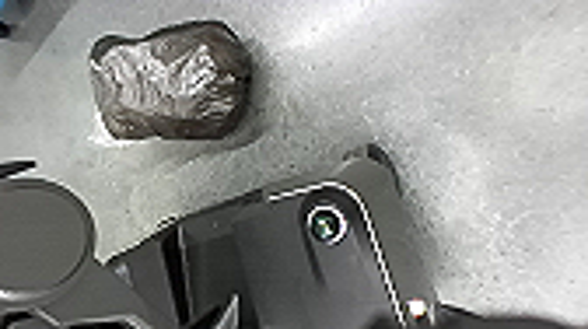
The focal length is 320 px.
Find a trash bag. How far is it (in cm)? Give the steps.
Pixel: (173, 75)
Opposite edges: (92, 80), (250, 80)
Apparent size = 250 - 92 = 158 px
Real size: about 33.1 cm
Distance from the camera = focal length * real size / apparent size = 320 * 33.1 / 158 = 67.0 cm
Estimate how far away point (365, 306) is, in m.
0.41
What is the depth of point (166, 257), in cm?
62.1
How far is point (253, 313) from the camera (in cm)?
53.9
